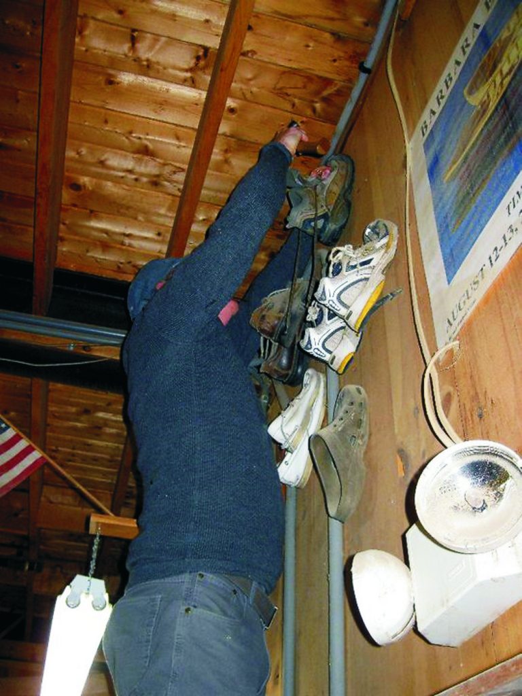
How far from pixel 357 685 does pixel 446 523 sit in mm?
775

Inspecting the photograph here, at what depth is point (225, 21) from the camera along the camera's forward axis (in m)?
2.24

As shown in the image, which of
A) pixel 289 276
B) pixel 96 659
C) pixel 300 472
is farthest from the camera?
pixel 96 659

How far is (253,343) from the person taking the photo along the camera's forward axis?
2.16 m

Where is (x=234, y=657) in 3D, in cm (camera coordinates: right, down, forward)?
(-5, 65, 118)

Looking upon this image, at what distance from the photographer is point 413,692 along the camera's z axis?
107 centimetres

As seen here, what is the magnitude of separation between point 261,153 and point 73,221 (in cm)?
141

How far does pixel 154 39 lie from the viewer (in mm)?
2305

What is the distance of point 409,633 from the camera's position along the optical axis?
1.12 metres

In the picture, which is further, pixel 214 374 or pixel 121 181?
pixel 121 181

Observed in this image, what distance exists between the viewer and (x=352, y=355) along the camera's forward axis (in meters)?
1.66

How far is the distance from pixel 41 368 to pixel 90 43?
1.61 metres

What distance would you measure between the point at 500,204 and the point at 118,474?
381 centimetres

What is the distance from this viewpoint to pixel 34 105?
247 centimetres

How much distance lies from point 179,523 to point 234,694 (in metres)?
0.38

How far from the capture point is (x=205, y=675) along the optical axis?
3.66ft

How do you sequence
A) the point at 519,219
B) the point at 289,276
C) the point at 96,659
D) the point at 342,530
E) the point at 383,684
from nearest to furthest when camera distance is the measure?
the point at 519,219
the point at 383,684
the point at 342,530
the point at 289,276
the point at 96,659

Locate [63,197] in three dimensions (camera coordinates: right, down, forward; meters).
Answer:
(-0.98, -0.75, 2.80)

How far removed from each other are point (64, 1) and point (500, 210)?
5.70 ft

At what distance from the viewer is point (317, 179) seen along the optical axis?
212 cm

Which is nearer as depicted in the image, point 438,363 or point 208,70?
point 438,363

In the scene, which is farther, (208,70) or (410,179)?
(208,70)

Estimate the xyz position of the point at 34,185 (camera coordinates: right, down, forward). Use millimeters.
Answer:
(-1111, -798, 2773)
